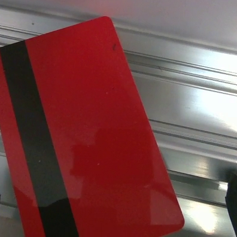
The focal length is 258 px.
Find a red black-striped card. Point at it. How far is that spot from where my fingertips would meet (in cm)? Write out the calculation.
Where the fingertips would meet: pixel (114, 187), depth ~ 9.5 cm
Red black-striped card: pixel (79, 135), depth ~ 9.5 cm
Forward = object depth - fingertip depth = 9.5 - 9.5 = 0.0 cm
Right of the fingertips ~ -1.3 cm
Down from the fingertips ~ -1.9 cm
Straight-line distance = sqrt(forward**2 + right**2 + down**2) = sqrt(0.0**2 + (-1.3)**2 + (-1.9)**2) = 2.3 cm
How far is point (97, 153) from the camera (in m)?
0.093
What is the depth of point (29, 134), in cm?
9.5
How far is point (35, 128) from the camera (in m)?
0.095
